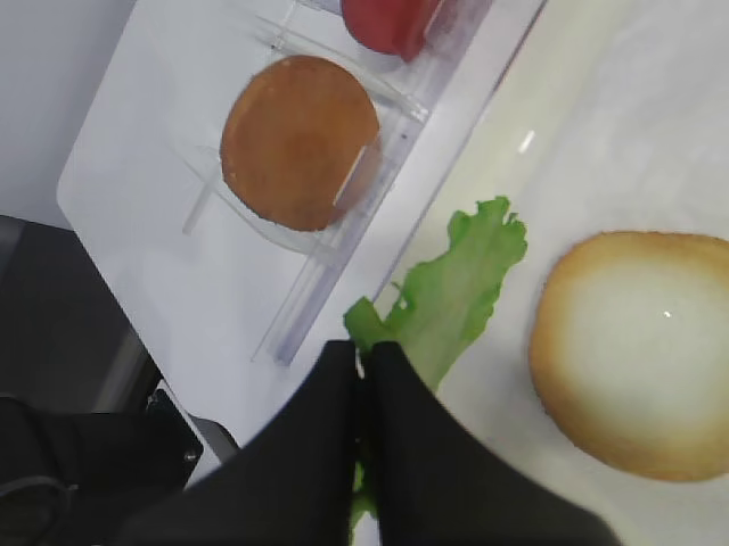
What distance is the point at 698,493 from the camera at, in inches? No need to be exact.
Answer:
The camera is 8 inches from the point at 698,493.
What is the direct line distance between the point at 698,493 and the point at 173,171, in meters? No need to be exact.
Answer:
It's about 0.45 meters.
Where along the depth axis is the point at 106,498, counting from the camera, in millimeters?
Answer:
390 millimeters, roughly.
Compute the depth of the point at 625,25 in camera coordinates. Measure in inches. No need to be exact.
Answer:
Its depth is about 10 inches.
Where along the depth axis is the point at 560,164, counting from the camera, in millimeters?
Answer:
I'd say 266 millimeters.
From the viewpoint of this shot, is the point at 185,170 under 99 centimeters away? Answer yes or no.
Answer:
yes
